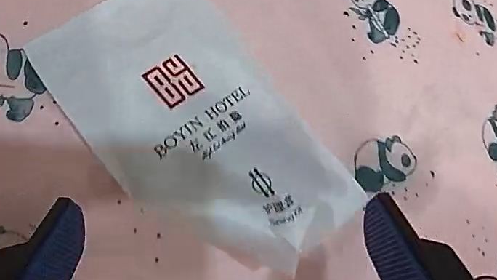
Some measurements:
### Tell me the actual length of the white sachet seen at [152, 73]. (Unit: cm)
roughly 11.2 cm

